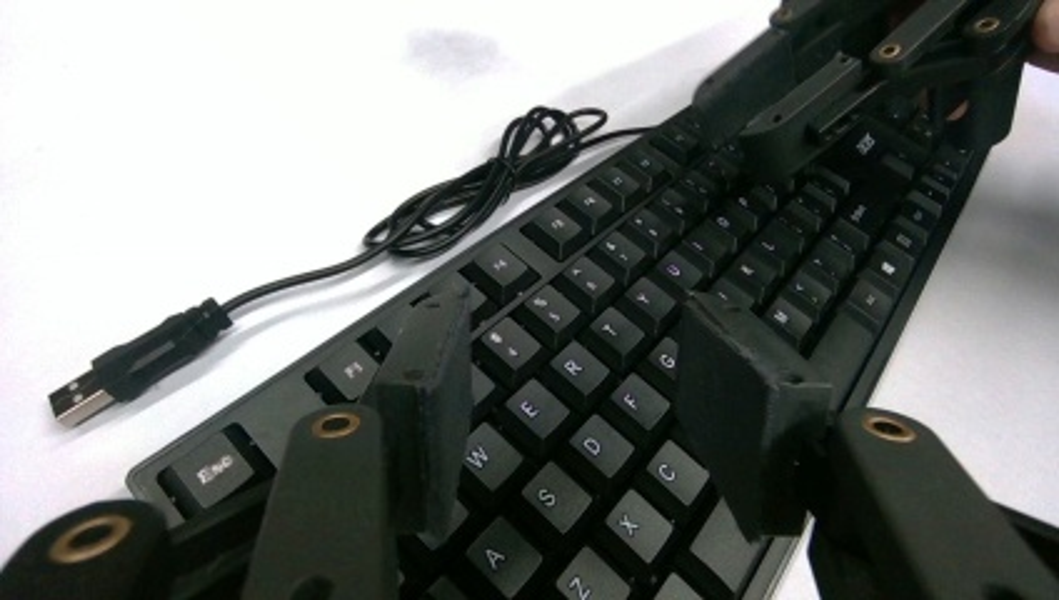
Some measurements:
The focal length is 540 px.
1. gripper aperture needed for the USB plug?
0.013 m
